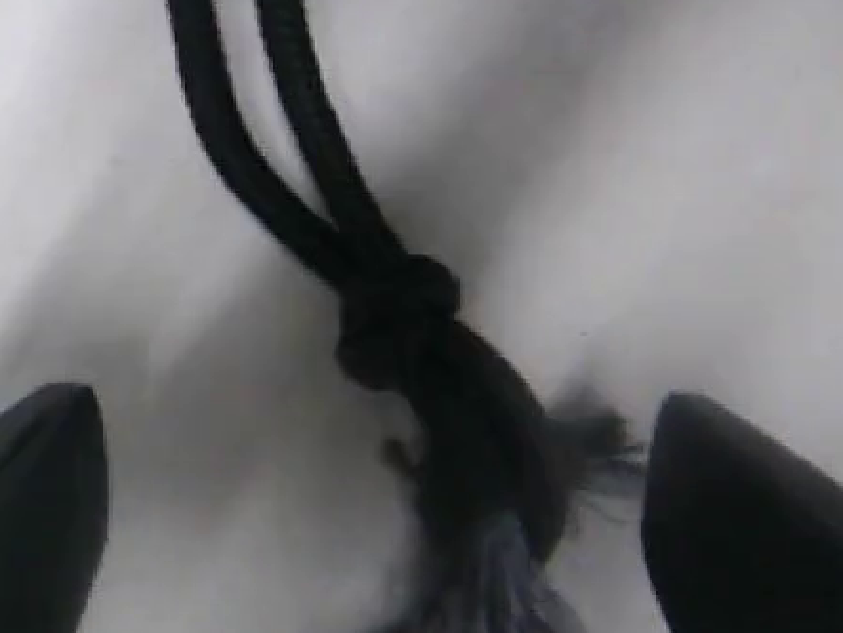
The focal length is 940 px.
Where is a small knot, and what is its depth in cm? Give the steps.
Position in the image: (395, 311)
Edge pixels: (344, 369), (435, 261)
Apparent size = sqrt((435 - 344)**2 + (369 - 261)**2) = 141 px
True size ~ 2.3 cm
Distance = focal length * true size / apparent size = 940 * 2.3 / 141 = 15.3 cm
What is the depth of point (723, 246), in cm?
16.2
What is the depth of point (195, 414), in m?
0.154
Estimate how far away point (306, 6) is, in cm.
15.3
